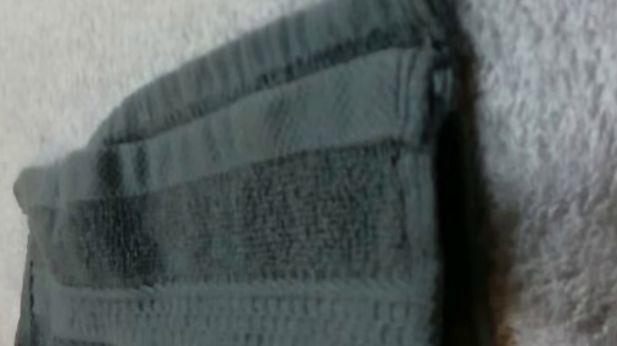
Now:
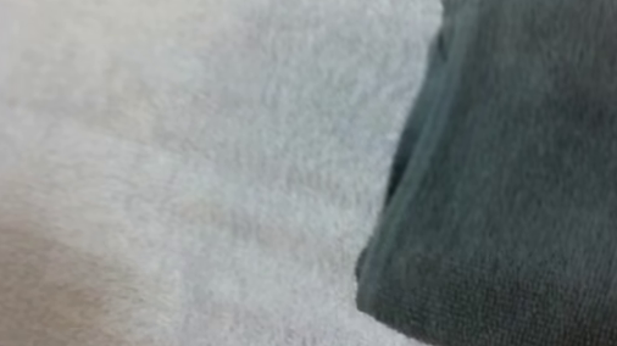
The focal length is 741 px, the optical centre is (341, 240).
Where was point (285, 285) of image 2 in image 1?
out of view
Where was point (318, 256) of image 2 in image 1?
out of view
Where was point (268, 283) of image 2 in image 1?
out of view
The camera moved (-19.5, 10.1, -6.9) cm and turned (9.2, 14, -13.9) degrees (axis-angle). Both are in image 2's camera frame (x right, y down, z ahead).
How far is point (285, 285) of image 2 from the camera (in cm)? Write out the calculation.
In image 1: out of view, so can't triangulate
Depth by eye: about 35.6 cm
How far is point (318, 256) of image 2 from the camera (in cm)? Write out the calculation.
In image 1: out of view, so can't triangulate
Depth by eye: about 34.6 cm
